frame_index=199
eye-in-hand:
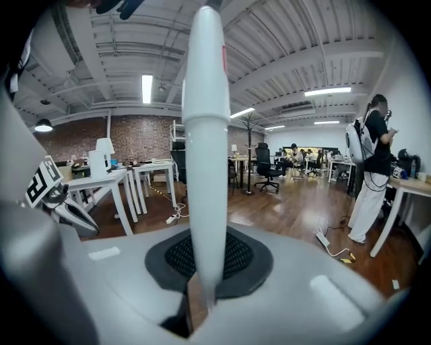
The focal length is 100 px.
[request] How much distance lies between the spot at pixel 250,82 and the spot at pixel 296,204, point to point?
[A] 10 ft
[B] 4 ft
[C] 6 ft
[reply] [A] 10 ft
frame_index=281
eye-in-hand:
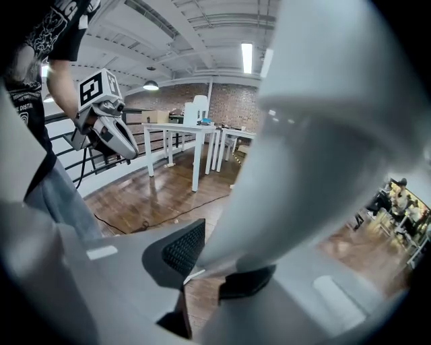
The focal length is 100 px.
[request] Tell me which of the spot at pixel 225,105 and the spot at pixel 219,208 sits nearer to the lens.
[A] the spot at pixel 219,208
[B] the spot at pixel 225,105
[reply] [A] the spot at pixel 219,208
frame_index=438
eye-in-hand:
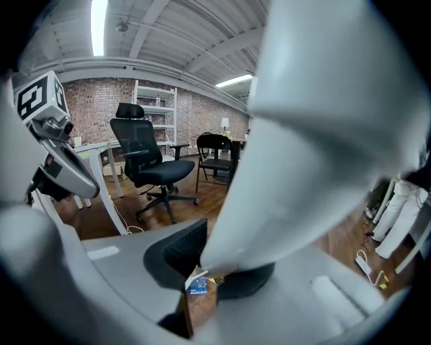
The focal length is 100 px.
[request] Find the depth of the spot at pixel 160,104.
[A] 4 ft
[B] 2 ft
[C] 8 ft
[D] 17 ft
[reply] [C] 8 ft
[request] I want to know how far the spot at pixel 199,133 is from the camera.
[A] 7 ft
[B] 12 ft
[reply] [B] 12 ft
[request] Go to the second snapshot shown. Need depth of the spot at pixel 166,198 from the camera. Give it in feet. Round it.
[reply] 3 ft.
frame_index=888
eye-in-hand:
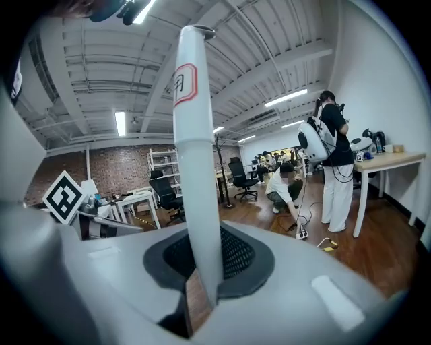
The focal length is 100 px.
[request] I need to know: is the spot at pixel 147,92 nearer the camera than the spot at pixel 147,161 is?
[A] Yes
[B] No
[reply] [A] Yes
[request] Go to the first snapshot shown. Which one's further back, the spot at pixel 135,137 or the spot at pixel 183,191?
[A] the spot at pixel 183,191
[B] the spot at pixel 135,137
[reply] [B] the spot at pixel 135,137
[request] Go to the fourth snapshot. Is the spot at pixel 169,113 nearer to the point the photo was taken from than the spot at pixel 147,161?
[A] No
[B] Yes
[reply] [B] Yes
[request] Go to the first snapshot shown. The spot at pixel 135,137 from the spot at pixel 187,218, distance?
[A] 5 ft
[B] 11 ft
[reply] [B] 11 ft
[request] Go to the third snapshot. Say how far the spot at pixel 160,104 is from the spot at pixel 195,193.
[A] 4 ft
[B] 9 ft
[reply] [B] 9 ft
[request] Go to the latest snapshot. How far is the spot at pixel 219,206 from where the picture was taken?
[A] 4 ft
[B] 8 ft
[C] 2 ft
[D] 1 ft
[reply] [B] 8 ft
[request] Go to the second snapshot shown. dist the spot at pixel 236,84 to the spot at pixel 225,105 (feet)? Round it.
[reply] 3 ft.
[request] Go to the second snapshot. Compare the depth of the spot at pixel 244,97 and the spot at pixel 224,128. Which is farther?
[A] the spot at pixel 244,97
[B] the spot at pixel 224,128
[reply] [A] the spot at pixel 244,97
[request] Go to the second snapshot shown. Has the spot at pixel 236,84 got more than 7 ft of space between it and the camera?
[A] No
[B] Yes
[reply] [B] Yes
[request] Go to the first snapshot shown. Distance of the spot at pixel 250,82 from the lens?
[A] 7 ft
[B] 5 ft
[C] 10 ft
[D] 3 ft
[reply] [A] 7 ft
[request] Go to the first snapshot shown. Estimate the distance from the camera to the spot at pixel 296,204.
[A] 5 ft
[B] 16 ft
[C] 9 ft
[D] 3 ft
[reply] [A] 5 ft
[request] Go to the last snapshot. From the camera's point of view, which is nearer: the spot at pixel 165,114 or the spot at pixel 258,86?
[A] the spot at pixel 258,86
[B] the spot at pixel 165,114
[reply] [A] the spot at pixel 258,86
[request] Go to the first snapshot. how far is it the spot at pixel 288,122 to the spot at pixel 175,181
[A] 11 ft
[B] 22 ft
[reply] [B] 22 ft
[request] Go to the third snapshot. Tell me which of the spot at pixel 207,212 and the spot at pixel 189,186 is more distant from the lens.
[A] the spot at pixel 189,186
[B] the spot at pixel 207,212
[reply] [A] the spot at pixel 189,186
